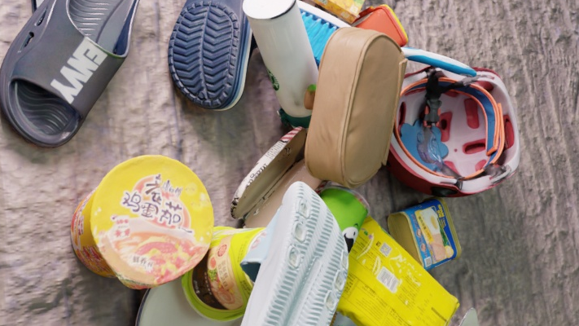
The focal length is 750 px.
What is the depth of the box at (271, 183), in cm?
98.6
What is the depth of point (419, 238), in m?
1.107
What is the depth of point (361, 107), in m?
0.933
